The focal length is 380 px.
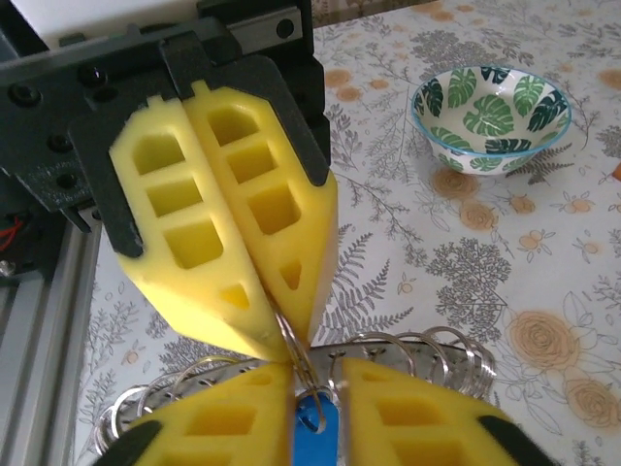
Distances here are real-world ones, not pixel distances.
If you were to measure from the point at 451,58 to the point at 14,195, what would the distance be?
1.594 ft

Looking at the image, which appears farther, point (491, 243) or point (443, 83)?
point (443, 83)

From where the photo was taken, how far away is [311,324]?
0.084m

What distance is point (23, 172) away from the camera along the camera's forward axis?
0.105 meters

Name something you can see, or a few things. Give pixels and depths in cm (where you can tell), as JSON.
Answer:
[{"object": "blue key", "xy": [315, 435]}, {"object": "leaf-patterned bowl", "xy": [490, 109], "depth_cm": 35.3}]

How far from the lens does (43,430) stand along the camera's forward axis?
0.247 m

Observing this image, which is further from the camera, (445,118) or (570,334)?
(445,118)

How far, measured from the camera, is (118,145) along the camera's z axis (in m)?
0.087

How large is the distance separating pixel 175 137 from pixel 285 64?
61mm

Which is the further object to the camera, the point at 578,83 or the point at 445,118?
the point at 578,83

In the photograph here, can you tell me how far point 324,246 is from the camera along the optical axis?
0.284 feet

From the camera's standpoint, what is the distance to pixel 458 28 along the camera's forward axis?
50.3 centimetres

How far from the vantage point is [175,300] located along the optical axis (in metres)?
0.078

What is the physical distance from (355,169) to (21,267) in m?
0.305

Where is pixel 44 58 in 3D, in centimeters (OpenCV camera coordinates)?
(-6.7, -4.3, 9.3)

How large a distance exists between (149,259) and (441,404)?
6.3cm

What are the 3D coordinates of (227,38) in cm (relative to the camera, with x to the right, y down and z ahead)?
(-2.3, -5.2, 10.0)

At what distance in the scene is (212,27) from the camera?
10.2 cm
